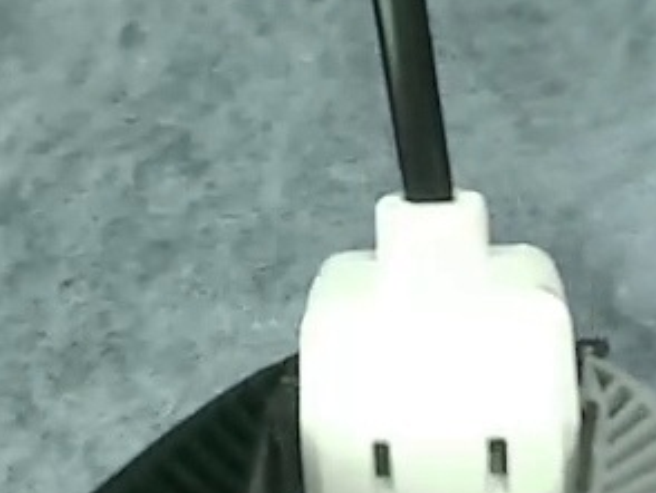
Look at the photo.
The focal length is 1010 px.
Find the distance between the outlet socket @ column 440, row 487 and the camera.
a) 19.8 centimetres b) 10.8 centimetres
b

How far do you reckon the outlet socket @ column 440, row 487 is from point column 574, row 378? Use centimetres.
1.9 centimetres

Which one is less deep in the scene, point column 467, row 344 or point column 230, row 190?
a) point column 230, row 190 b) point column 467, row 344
b

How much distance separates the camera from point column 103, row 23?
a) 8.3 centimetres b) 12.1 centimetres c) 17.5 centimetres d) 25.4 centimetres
b

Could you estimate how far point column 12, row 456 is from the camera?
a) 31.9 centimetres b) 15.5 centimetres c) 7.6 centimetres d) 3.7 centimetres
b

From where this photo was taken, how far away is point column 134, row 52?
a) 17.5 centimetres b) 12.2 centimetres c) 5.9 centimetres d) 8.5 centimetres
b

